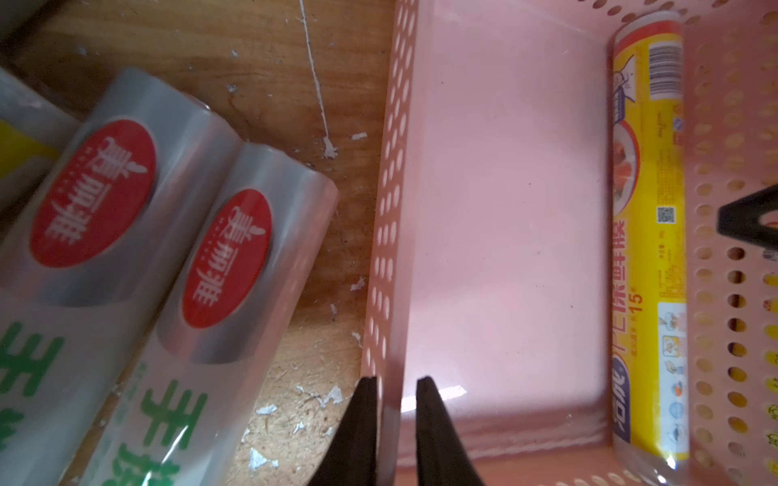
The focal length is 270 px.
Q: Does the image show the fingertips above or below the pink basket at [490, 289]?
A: below
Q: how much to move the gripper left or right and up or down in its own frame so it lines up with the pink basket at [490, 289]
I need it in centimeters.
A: right: 6.6 cm / down: 2.2 cm
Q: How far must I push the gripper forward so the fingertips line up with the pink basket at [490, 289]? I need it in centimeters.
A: approx. 8.4 cm
